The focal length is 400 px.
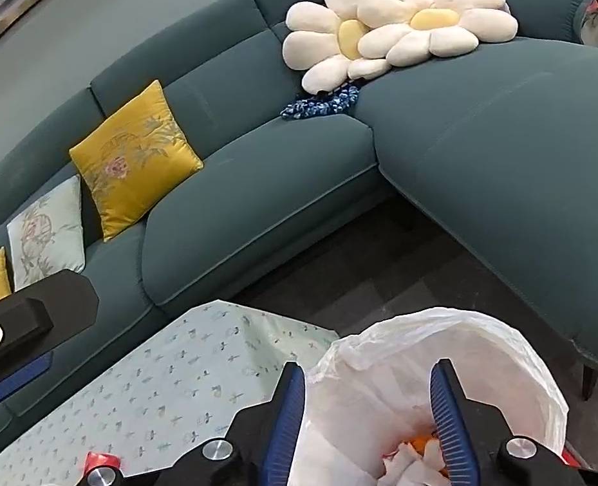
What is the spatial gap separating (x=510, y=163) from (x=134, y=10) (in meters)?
1.521

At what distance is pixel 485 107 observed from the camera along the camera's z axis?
2.411 ft

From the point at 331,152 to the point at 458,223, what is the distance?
42.6 centimetres

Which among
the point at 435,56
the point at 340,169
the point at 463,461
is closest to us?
the point at 463,461

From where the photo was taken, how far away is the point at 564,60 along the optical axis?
0.754m

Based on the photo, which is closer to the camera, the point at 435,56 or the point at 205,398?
the point at 205,398

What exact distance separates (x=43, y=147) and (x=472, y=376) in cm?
166.8

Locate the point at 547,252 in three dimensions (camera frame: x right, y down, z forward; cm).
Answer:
(33.5, 0.8, 46.9)

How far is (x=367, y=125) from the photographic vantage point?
3.302ft

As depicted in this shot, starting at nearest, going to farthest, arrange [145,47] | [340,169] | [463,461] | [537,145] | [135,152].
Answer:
1. [463,461]
2. [537,145]
3. [340,169]
4. [135,152]
5. [145,47]

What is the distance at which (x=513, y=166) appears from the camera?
0.575 m

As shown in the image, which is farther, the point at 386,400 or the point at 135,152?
the point at 135,152

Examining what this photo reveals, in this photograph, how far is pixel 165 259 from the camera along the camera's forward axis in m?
0.992

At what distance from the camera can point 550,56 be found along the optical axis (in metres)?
0.806

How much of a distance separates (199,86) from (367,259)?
87.5cm

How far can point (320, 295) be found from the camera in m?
1.189

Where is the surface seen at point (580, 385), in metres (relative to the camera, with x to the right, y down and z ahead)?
(0.556, 0.282, 0.617)

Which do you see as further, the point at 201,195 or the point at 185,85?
the point at 185,85

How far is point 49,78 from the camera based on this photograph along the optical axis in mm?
1340

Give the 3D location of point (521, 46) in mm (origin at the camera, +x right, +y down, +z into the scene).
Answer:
(615, -597, 935)

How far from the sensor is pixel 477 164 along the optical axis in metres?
0.631

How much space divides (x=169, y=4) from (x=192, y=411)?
153.9 cm

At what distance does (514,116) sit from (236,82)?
1015 millimetres
